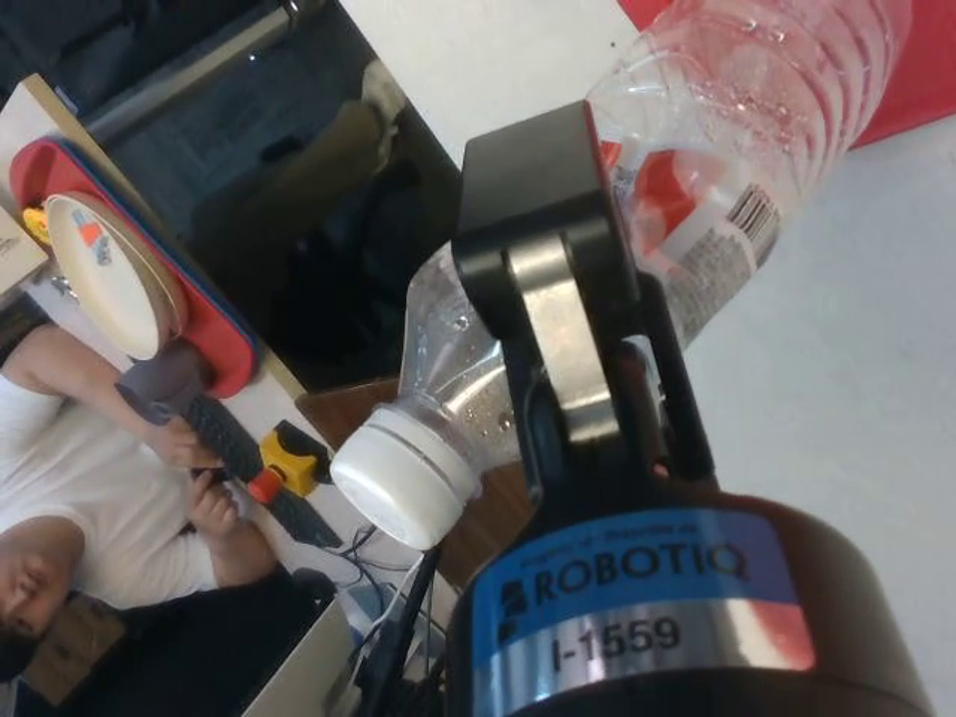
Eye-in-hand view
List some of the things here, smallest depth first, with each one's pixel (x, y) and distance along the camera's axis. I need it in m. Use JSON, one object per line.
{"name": "red tray", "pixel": [44, 168], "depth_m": 1.111}
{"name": "white bowl", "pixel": [127, 293], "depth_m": 1.145}
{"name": "cardboard box", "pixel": [20, 256], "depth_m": 1.227}
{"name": "black keyboard", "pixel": [217, 429], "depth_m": 1.428}
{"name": "cardboard box", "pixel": [85, 629], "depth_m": 3.006}

